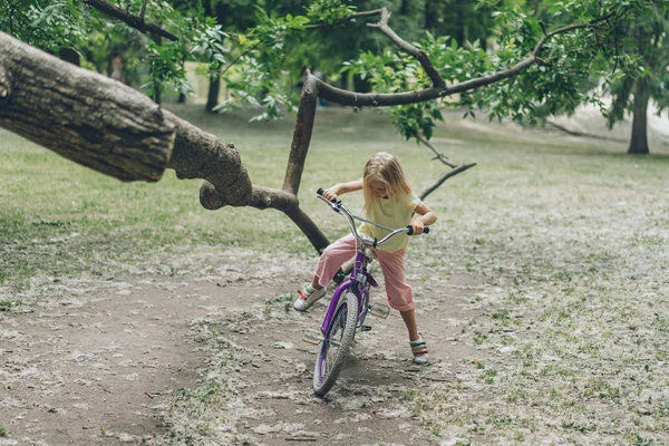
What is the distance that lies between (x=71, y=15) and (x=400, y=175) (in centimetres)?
445

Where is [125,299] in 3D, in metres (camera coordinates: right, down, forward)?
(-1.82, 0.66, 7.08)

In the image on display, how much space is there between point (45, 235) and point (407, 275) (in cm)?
435

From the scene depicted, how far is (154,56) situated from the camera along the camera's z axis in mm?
8484

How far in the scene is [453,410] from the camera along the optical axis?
15.8ft

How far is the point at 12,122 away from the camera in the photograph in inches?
129

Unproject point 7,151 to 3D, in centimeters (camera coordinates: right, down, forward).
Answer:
(-699, -154, 1742)

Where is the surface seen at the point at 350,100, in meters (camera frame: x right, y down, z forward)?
(0.15, -1.17, 7.80)

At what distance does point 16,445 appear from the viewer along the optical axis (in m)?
4.12

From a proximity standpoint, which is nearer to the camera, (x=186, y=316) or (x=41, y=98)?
(x=41, y=98)

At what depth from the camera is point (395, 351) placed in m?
6.05

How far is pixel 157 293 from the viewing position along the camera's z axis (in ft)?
24.2

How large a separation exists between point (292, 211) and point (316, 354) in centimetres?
179

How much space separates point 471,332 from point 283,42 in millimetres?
3891

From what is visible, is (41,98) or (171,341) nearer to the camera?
(41,98)

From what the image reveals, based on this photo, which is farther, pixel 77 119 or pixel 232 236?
pixel 232 236

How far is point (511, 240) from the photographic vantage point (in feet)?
35.9

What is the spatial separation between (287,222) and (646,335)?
21.3ft

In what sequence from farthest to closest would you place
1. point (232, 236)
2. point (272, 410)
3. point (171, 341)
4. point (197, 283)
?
point (232, 236) > point (197, 283) > point (171, 341) > point (272, 410)

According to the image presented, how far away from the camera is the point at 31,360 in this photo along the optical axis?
535 cm

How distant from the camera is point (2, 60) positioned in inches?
126

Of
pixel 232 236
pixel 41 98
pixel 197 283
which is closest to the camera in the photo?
pixel 41 98

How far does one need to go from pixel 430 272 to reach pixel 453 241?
206cm
